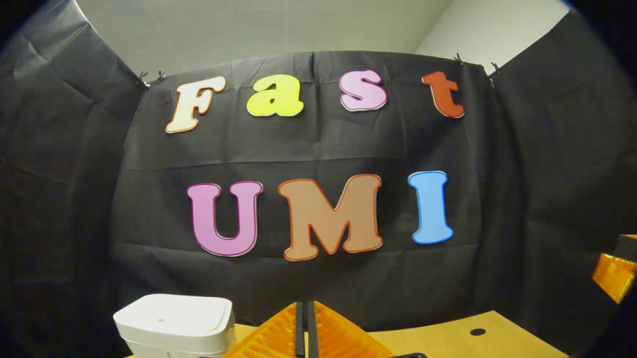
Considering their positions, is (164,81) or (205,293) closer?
(205,293)

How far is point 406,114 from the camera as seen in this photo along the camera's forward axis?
0.80 metres

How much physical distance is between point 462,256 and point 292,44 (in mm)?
2294

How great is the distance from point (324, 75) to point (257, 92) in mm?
290

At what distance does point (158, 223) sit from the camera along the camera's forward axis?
74.7 centimetres

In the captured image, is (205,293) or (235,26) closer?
(205,293)

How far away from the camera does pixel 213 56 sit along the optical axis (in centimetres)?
190.9

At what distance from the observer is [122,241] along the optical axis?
2.237 ft

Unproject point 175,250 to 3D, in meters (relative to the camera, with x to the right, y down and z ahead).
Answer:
(-0.547, 0.308, 0.732)

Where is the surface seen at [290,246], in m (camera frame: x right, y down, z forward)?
(-0.092, 0.252, 0.735)

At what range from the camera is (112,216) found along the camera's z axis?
686 millimetres

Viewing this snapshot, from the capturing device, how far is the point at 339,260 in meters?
0.73

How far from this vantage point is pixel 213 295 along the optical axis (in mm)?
715

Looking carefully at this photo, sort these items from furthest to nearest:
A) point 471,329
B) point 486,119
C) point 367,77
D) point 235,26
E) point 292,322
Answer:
1. point 235,26
2. point 367,77
3. point 486,119
4. point 471,329
5. point 292,322

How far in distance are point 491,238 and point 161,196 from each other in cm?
123.8

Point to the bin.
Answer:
[175,335]

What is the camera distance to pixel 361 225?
2.452 feet

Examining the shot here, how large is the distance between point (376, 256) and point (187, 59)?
259.1cm
